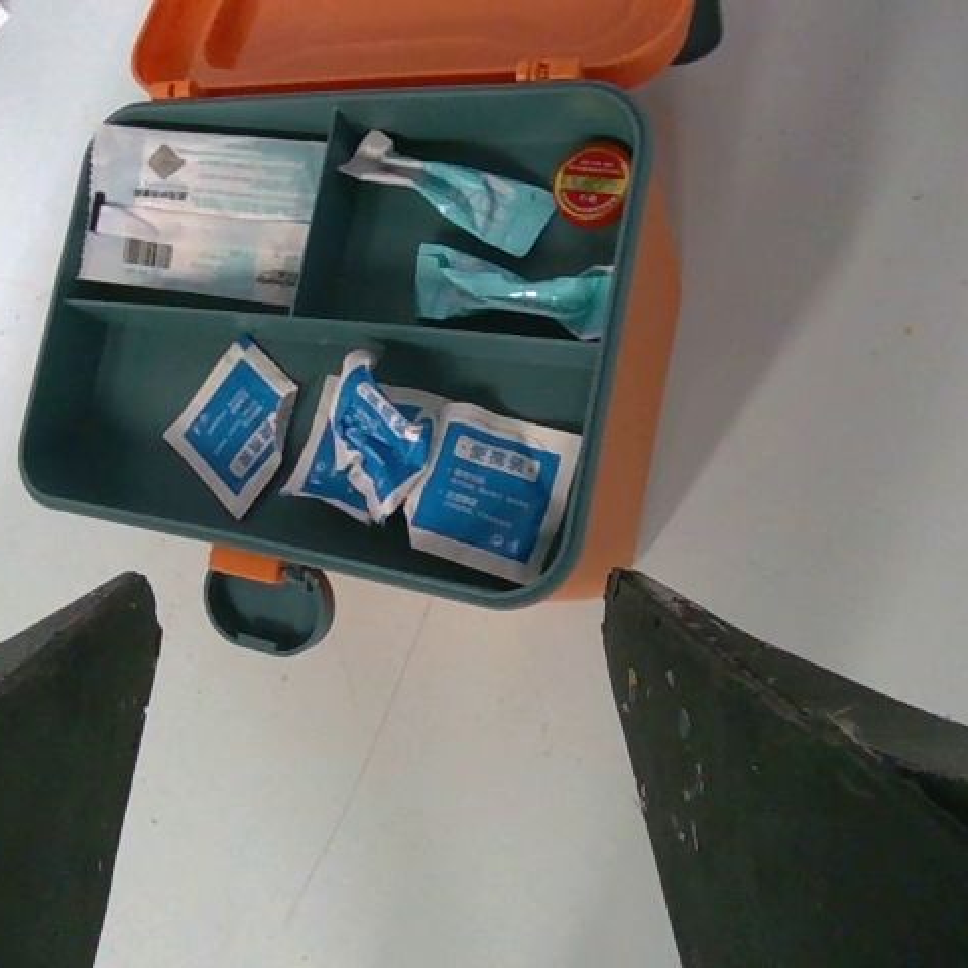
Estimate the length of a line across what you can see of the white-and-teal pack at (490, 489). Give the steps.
Actual span ≈ 4.8 cm
Opposite edges: (466, 563), (514, 420)
Apparent span = √((514 − 466)² + (563 − 420)²) = 151 px
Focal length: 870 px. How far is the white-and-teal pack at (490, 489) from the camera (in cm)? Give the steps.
Distance from the camera = focal length × actual span ÷ apparent span = 870 × 4.8 ÷ 151 = 27.7 cm
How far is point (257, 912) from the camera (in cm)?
40.5
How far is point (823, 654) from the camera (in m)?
0.321
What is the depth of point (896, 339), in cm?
32.5
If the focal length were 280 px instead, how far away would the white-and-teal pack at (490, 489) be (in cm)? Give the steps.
Distance from the camera = focal length × actual span ÷ apparent span = 280 × 4.8 ÷ 151 = 8.9 cm
